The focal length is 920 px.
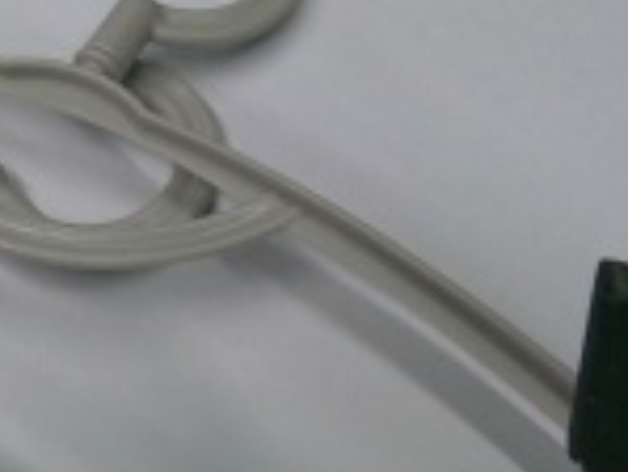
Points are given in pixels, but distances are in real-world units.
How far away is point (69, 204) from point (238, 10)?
0.226 ft

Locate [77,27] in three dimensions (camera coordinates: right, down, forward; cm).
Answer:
(-6.6, -5.9, 25.0)

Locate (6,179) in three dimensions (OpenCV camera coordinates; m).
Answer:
(-0.075, -0.014, 0.216)

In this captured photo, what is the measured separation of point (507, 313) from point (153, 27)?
0.360 ft

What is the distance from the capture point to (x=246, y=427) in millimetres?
194

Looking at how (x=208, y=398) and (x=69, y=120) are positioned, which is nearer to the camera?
(x=208, y=398)

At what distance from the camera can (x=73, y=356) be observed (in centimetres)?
19.9

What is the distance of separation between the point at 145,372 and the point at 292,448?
36mm

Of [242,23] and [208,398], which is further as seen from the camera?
[242,23]

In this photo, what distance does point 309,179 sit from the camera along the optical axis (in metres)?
0.23

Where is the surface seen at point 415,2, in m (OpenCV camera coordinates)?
(0.026, -0.064, 0.260)

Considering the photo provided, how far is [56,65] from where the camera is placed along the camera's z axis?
0.708 ft

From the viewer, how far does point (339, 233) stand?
20.4cm

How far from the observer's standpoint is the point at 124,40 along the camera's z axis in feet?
0.73

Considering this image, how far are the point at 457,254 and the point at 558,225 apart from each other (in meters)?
0.03

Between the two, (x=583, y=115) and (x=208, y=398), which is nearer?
(x=208, y=398)

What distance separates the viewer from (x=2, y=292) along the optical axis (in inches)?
8.09

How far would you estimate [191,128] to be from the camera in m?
0.23

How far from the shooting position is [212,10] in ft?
0.79

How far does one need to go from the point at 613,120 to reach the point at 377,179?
2.38 inches

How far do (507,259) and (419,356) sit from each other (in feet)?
0.11
